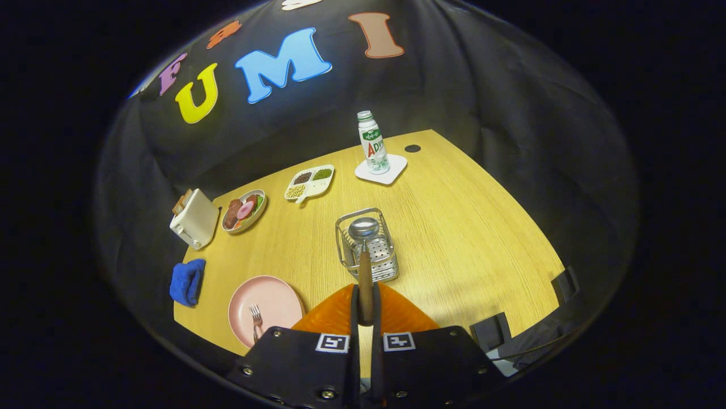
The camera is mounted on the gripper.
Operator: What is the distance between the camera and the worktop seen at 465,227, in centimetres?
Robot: 29.8 centimeters
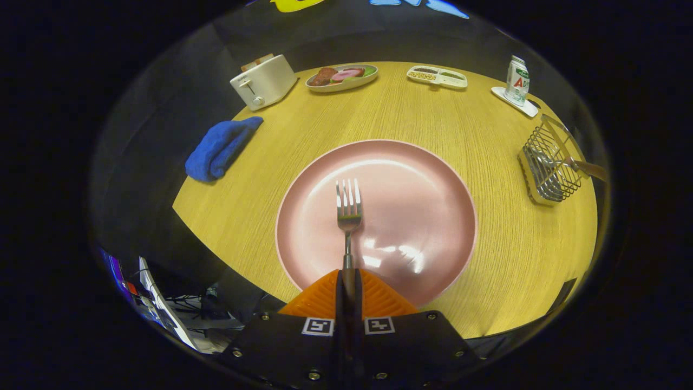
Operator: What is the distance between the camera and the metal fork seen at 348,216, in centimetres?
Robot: 18.0 centimeters
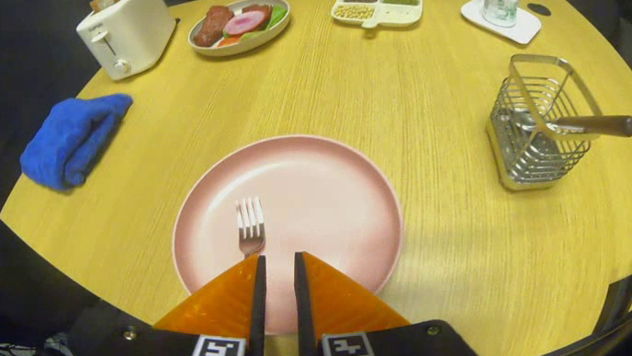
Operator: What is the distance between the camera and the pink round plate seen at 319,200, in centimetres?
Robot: 27.5 centimeters
